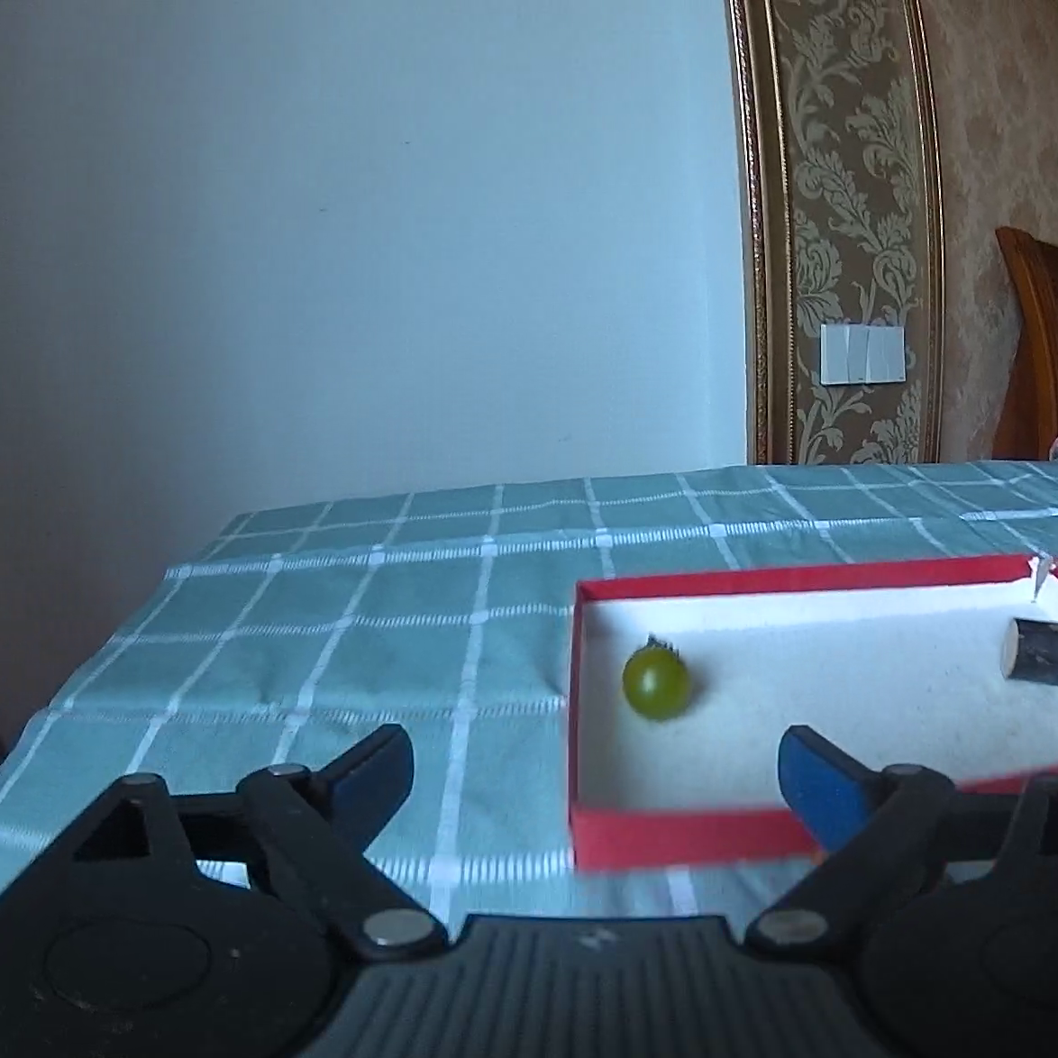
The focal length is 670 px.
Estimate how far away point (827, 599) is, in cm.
38.1
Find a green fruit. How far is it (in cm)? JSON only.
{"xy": [653, 677], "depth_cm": 29.8}
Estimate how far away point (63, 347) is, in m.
0.610
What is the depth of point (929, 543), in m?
0.491
